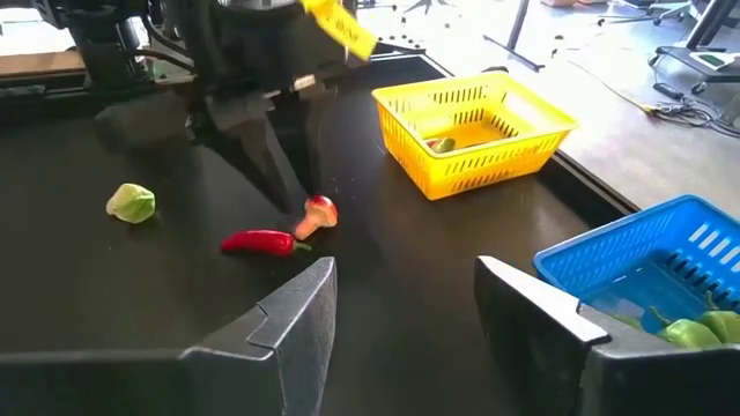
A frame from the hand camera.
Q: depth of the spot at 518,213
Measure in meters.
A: 0.319
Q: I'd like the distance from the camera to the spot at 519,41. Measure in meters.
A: 3.399
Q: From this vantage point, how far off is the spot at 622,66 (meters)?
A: 3.114
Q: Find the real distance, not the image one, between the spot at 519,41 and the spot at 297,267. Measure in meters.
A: 3.758
